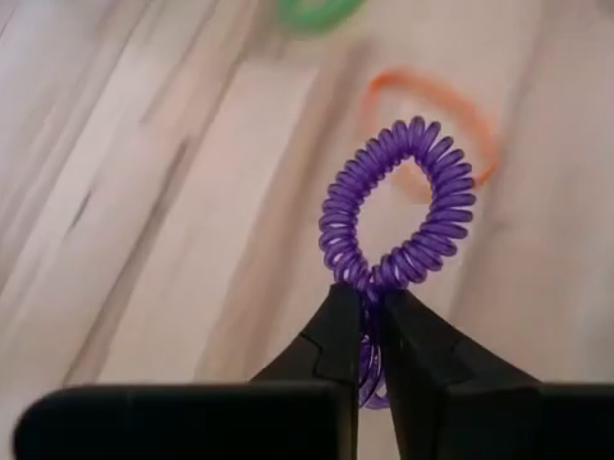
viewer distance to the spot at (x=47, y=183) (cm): 22.4
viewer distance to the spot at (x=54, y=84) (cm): 24.1
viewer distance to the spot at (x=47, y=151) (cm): 23.0
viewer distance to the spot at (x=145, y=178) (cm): 21.1
